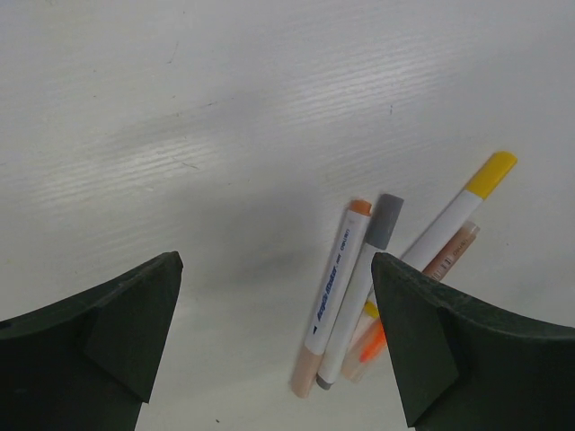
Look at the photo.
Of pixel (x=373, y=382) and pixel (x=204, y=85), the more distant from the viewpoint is pixel (x=373, y=382).
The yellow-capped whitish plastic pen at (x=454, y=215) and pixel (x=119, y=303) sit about 7.0 in from each other.
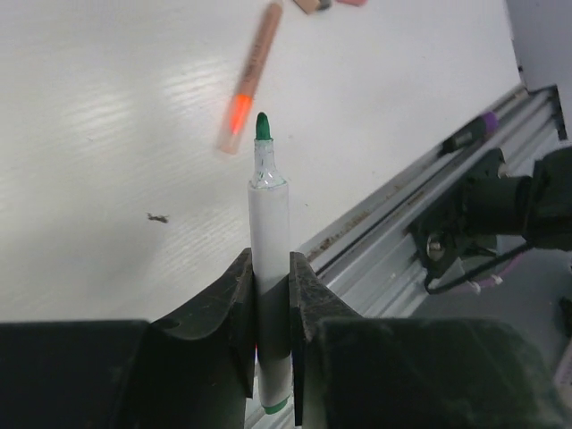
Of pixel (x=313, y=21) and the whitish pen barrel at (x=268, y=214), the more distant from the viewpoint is pixel (x=313, y=21).
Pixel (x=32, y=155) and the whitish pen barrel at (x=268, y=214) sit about 5.6 in from each other.
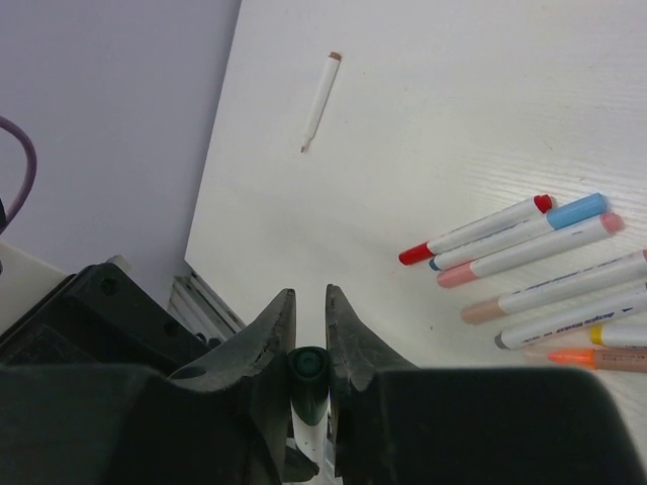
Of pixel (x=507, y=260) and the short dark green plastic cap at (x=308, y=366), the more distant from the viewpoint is pixel (x=507, y=260).
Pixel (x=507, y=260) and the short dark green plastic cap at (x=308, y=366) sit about 8.0 in from each other.
